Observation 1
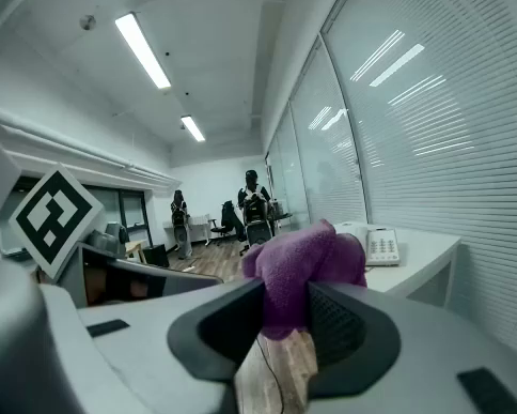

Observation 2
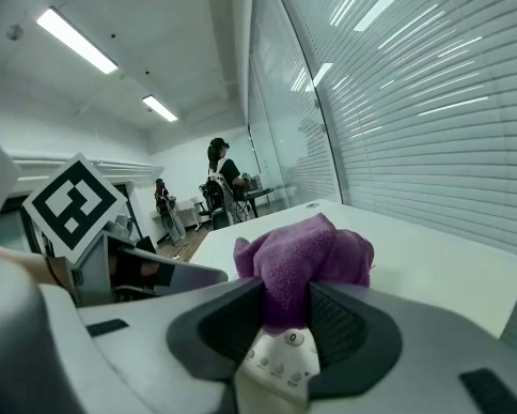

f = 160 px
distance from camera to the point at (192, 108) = 4.16 m
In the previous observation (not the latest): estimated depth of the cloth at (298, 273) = 0.10 m
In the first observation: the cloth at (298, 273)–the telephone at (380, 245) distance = 0.55 m
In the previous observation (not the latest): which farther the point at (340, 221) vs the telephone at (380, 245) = the point at (340, 221)
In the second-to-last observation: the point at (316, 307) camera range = 0.08 m
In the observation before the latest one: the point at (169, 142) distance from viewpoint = 4.67 m
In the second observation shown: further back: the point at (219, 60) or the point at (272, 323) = the point at (219, 60)
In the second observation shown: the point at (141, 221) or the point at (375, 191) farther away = the point at (141, 221)
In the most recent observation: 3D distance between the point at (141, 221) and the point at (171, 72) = 3.51 m
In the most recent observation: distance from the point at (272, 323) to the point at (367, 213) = 0.49 m
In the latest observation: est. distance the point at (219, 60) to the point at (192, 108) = 1.95 m
